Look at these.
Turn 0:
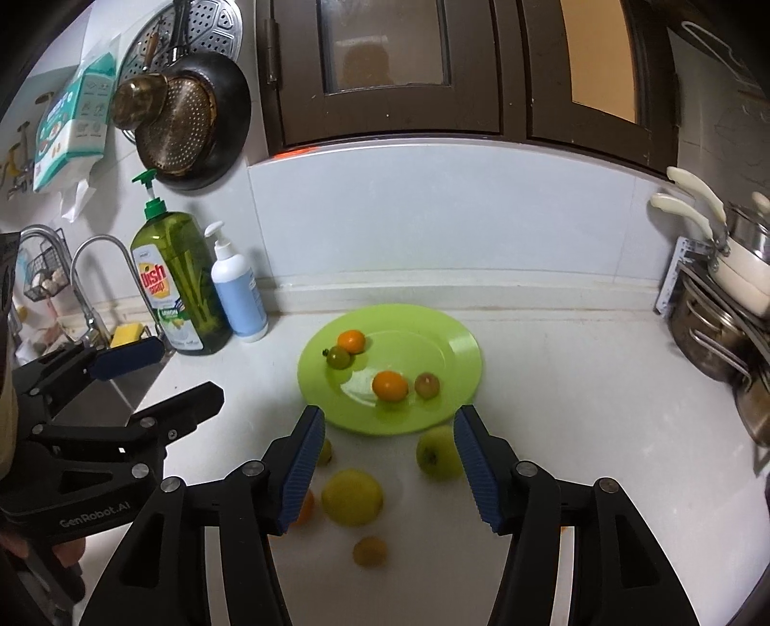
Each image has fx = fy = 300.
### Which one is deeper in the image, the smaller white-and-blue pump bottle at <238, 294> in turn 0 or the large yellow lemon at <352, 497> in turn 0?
smaller white-and-blue pump bottle

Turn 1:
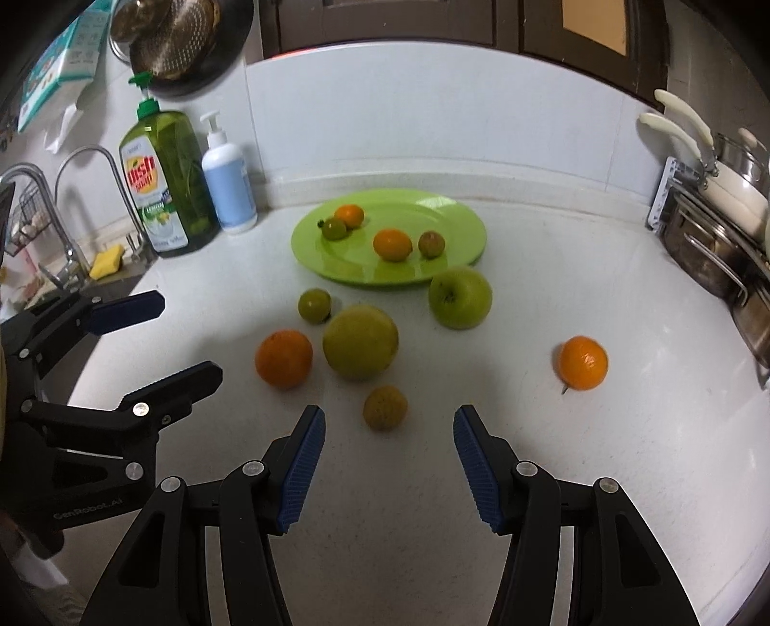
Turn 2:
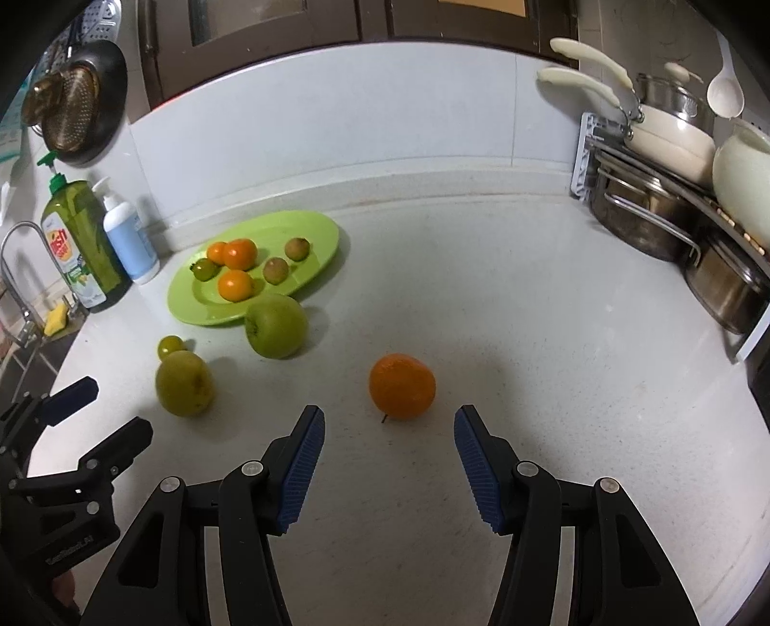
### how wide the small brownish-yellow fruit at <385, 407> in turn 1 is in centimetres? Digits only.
2.8

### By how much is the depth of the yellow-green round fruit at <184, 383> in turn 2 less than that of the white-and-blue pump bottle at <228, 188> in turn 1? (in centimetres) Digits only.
15.2

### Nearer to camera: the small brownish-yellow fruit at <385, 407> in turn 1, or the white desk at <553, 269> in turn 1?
small brownish-yellow fruit

